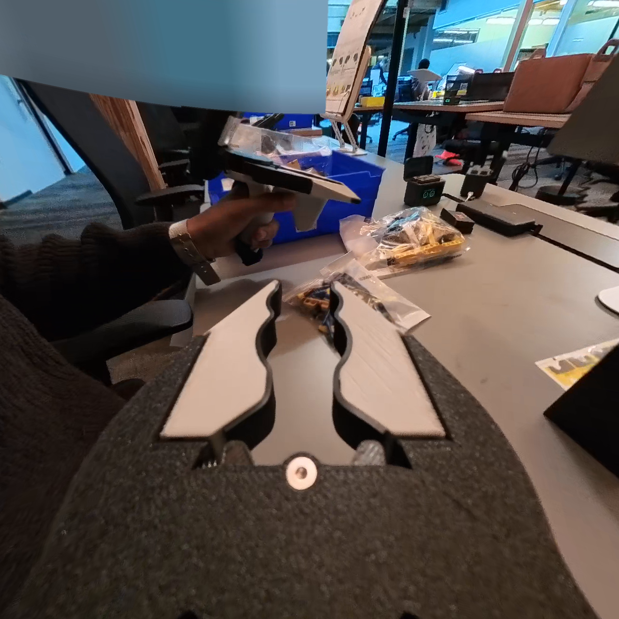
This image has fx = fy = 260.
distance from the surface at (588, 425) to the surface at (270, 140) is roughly 630 millimetres
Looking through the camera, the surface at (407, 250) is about 390 millimetres away.
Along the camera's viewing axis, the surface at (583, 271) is 375 millimetres out.
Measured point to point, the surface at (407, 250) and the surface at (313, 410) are 280 millimetres apart.
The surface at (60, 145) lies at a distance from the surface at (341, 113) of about 5171 millimetres.
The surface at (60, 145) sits 3967 millimetres from the camera.
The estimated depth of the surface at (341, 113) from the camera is 1065 millimetres.
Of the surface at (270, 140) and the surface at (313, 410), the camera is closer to the surface at (313, 410).
